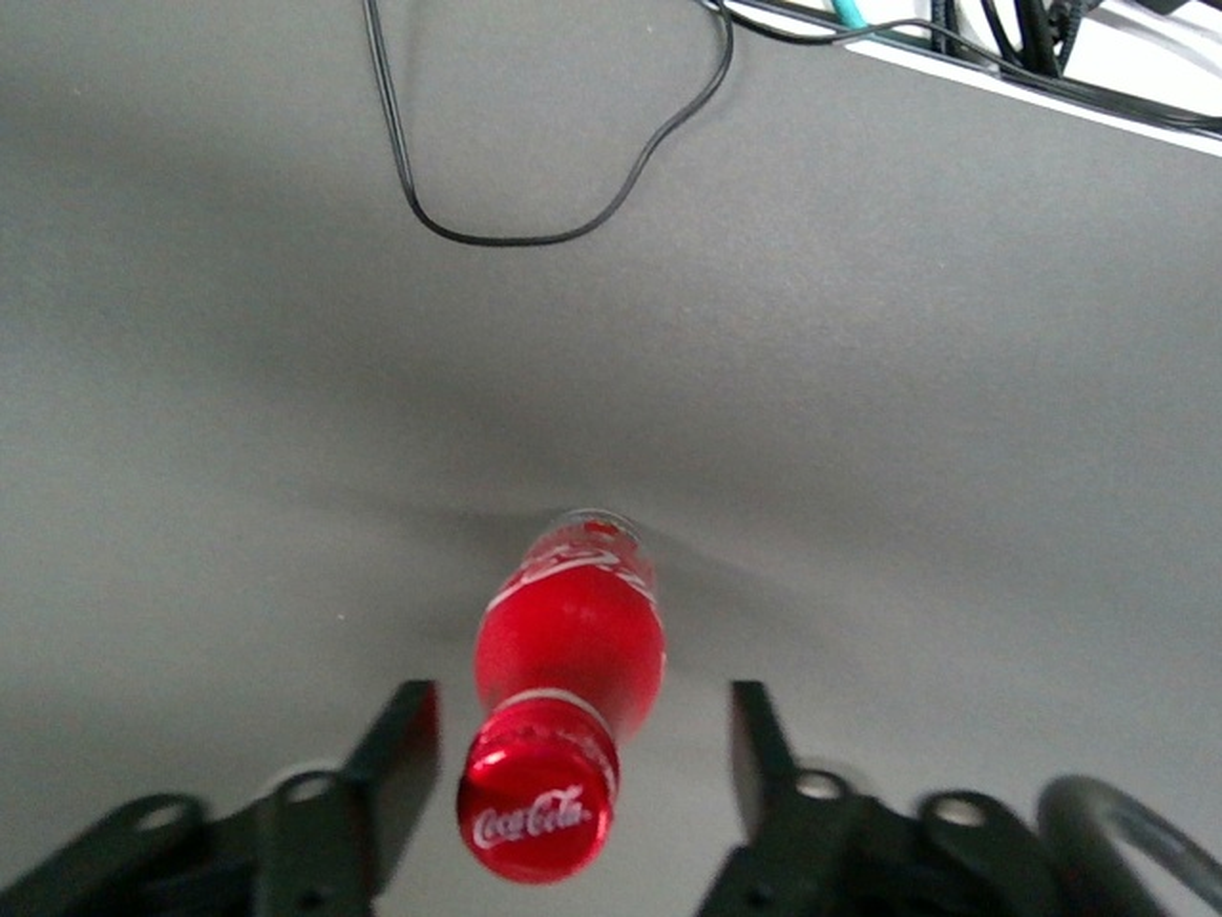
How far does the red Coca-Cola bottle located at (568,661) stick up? about 7.3 inches
